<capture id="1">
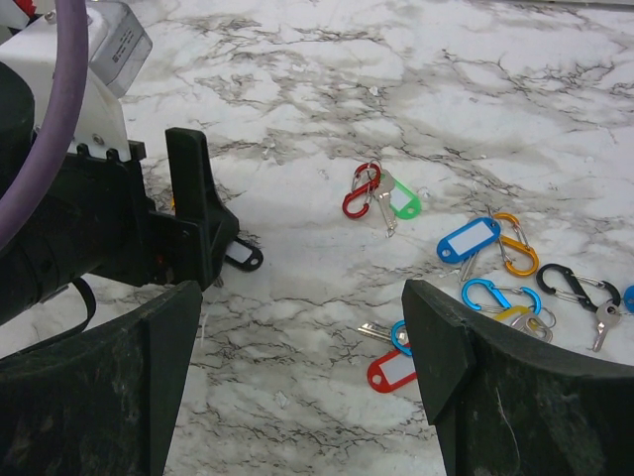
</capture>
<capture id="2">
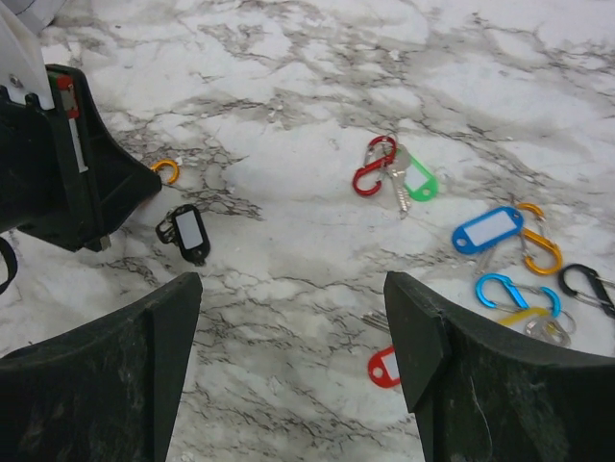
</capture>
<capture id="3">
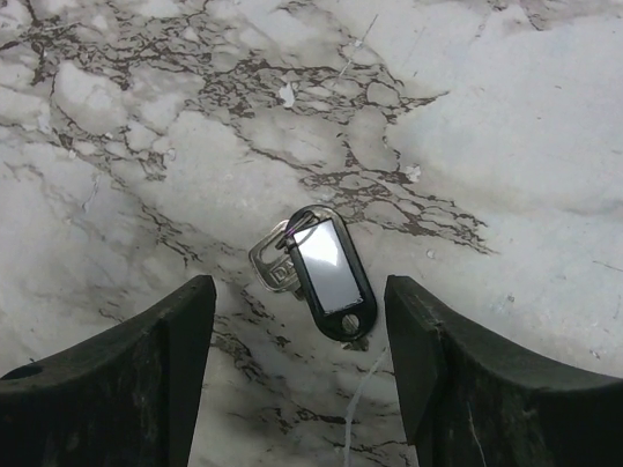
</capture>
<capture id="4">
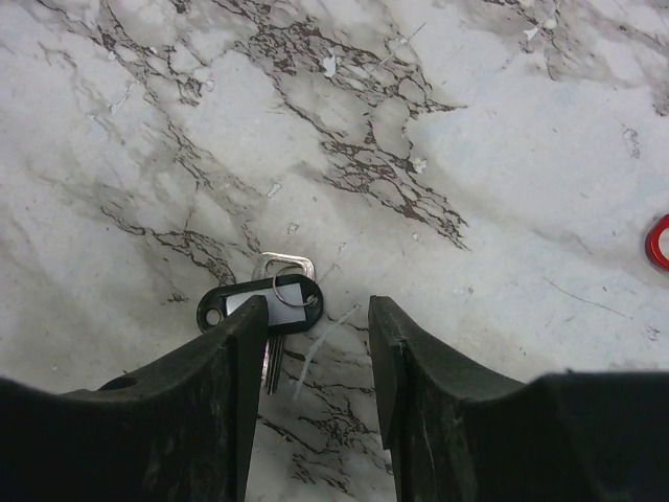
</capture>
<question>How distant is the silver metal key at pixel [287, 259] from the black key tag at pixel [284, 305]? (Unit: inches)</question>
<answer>Close to 0.7 inches.</answer>
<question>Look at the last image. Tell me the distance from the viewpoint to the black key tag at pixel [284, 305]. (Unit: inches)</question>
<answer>Estimated at 6.1 inches.</answer>
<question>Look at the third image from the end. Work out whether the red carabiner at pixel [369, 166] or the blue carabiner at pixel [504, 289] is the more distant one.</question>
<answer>That's the red carabiner.</answer>
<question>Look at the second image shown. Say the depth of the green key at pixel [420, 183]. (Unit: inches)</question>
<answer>Somewhere near 10.9 inches.</answer>
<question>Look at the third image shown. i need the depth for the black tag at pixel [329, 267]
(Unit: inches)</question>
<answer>It's about 6.3 inches away.</answer>
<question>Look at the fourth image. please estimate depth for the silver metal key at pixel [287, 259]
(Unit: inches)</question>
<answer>Somewhere near 6.3 inches.</answer>
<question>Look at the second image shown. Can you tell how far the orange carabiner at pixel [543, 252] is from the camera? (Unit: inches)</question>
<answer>Roughly 9.8 inches from the viewpoint.</answer>
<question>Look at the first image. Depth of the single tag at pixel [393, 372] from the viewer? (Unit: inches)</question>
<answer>About 10.2 inches from the camera.</answer>
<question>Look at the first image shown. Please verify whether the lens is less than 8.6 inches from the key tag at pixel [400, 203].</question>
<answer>No</answer>
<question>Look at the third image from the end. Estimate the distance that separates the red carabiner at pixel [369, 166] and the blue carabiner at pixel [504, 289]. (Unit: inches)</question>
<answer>Around 4.9 inches, point to point.</answer>
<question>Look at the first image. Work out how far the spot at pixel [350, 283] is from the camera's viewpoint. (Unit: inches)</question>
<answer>I'd estimate 11.5 inches.</answer>
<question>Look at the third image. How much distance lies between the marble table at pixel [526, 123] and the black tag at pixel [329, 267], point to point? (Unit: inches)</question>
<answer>They're about 3.3 inches apart.</answer>
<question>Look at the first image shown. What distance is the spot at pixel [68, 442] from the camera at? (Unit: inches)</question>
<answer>Its depth is about 2.7 inches.</answer>
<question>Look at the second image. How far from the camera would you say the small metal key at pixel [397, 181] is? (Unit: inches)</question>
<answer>Roughly 11.0 inches.</answer>
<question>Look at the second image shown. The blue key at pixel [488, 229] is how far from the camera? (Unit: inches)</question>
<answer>10.0 inches or so.</answer>
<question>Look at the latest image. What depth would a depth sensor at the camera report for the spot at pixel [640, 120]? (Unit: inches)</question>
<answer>It's 6.6 inches away.</answer>
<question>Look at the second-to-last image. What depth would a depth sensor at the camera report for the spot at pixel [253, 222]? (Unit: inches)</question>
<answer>I'd say 6.6 inches.</answer>
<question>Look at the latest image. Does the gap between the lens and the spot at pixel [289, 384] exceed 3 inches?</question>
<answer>Yes</answer>
